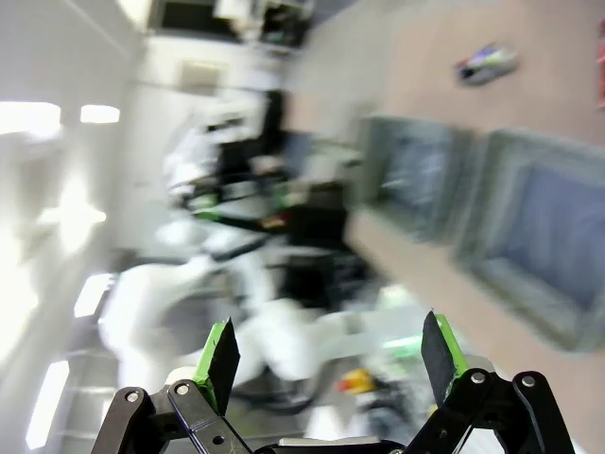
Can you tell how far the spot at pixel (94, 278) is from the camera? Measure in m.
roughly 4.00 m
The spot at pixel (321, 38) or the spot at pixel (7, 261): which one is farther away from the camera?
the spot at pixel (321, 38)
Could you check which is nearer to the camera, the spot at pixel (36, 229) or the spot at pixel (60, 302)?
the spot at pixel (36, 229)
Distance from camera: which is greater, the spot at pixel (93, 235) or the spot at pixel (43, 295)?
the spot at pixel (93, 235)
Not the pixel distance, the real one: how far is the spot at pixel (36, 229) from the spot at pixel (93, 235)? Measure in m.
roughly 1.64 m
